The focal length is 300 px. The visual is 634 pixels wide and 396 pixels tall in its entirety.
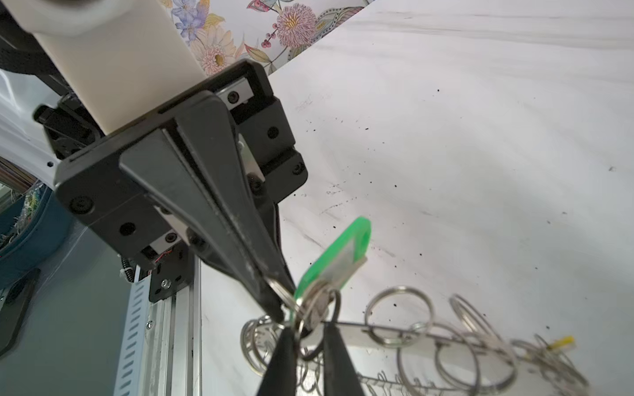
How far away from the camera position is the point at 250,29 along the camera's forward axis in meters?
0.60

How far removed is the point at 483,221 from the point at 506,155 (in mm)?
73

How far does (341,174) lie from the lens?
380mm

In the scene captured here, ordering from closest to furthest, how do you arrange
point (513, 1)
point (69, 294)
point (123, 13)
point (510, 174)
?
1. point (123, 13)
2. point (510, 174)
3. point (513, 1)
4. point (69, 294)

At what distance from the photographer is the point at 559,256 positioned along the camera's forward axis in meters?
0.24

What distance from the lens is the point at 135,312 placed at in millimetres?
419

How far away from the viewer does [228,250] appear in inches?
3.55

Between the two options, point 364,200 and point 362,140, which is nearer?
point 364,200

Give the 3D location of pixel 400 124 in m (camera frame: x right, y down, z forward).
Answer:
(0.106, -0.089, 0.379)

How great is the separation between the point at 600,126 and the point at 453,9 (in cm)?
28.1

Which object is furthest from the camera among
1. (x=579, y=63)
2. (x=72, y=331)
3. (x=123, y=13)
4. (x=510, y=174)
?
(x=72, y=331)

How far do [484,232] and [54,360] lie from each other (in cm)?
59.7

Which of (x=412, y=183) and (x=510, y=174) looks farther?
(x=412, y=183)

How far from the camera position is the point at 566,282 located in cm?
22.9

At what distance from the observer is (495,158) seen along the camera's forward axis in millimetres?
300

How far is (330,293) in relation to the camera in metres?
0.11

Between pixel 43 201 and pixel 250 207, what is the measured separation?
0.73 m

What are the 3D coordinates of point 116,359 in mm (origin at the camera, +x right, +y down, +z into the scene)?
(-260, 194, 391)

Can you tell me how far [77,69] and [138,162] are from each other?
38 mm

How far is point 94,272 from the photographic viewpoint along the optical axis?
518 millimetres

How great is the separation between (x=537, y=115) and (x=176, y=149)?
0.34 metres

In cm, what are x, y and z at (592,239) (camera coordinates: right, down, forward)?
(20.8, 2.8, 23.5)

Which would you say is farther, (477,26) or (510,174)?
(477,26)
